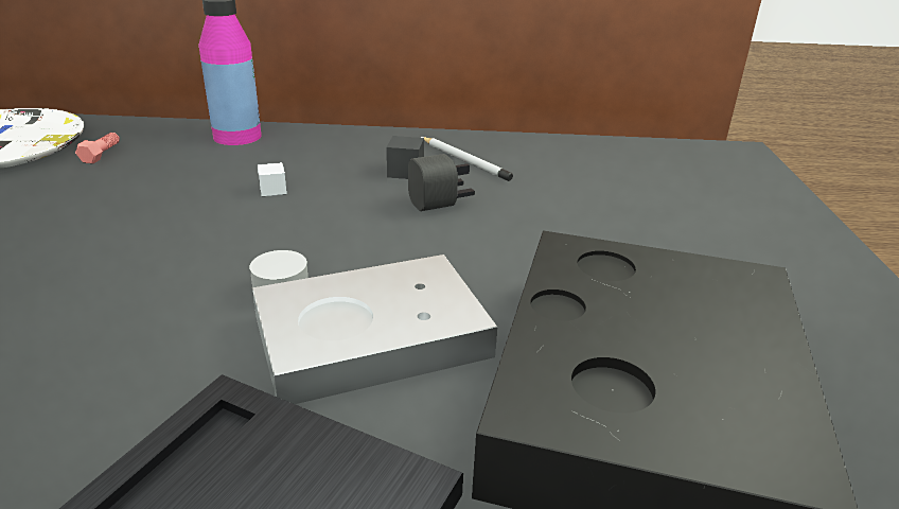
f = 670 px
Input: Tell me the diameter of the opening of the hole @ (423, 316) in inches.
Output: 0.3 inches
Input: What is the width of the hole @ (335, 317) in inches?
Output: 1.7 inches
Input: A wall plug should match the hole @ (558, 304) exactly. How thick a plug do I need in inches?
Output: 1.2 inches
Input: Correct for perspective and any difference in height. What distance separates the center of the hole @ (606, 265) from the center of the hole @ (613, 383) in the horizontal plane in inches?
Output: 4.4 inches
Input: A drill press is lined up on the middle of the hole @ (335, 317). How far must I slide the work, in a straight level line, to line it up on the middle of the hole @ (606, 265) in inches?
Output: 6.7 inches
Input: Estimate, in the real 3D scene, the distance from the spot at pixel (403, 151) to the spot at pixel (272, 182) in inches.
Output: 4.7 inches
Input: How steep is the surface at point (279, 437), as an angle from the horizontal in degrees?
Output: 0 deg
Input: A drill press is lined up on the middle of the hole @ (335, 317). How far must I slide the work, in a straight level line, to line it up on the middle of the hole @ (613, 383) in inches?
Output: 6.5 inches
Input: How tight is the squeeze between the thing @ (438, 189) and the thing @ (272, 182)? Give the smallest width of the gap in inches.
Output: 4.2 inches
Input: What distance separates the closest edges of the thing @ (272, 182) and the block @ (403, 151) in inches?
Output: 3.7 inches
